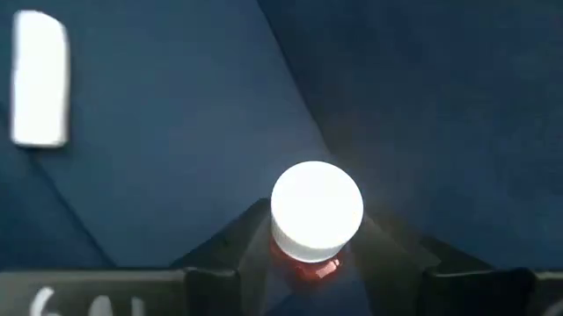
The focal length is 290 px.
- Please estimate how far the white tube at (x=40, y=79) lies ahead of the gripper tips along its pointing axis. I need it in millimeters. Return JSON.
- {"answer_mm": 80}
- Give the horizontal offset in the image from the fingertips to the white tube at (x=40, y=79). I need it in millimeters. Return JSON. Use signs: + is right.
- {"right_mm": -157}
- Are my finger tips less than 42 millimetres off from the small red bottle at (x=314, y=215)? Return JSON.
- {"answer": true}
